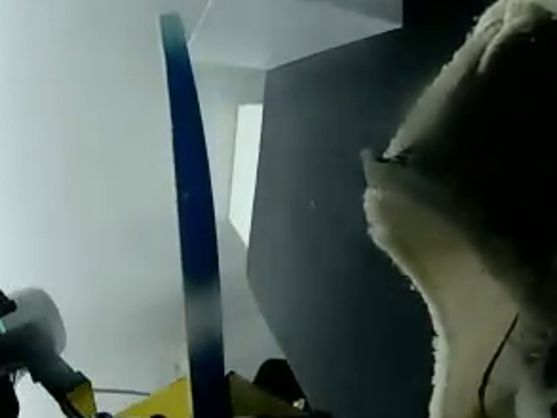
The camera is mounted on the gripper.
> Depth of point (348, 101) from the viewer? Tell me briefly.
Point (348, 101) is at a depth of 36.6 cm.
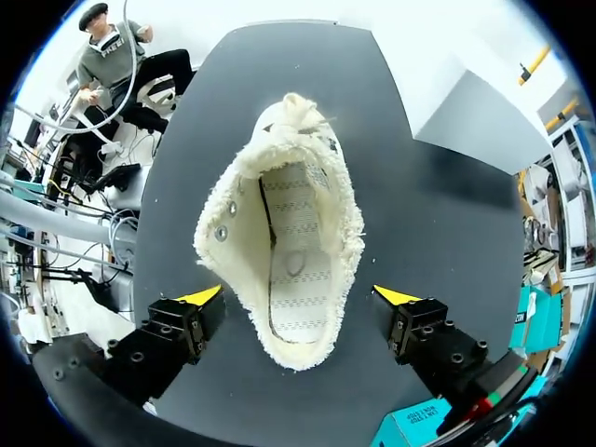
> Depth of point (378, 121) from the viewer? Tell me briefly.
Point (378, 121) is at a depth of 22.8 cm.
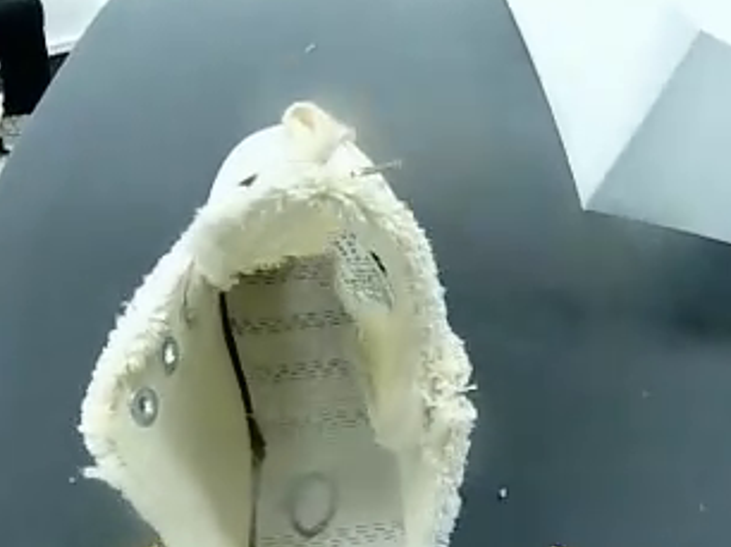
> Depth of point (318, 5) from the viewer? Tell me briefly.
Point (318, 5) is at a depth of 38.1 cm.
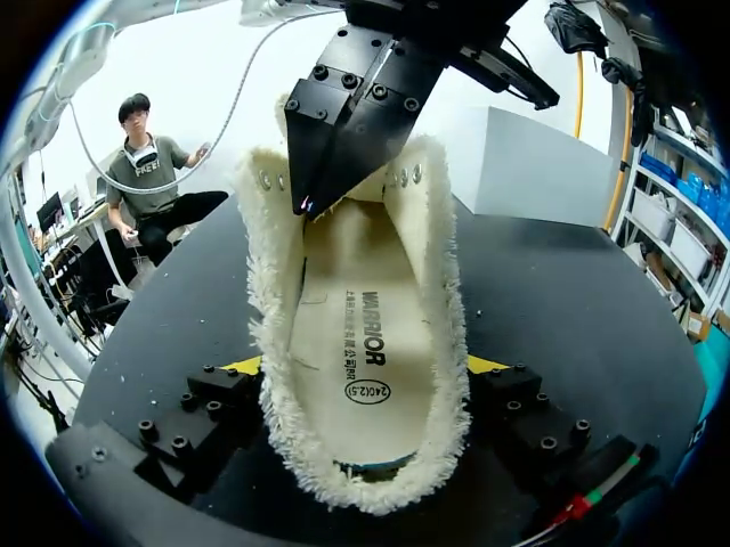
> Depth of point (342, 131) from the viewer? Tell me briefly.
Point (342, 131) is at a depth of 7.2 cm.
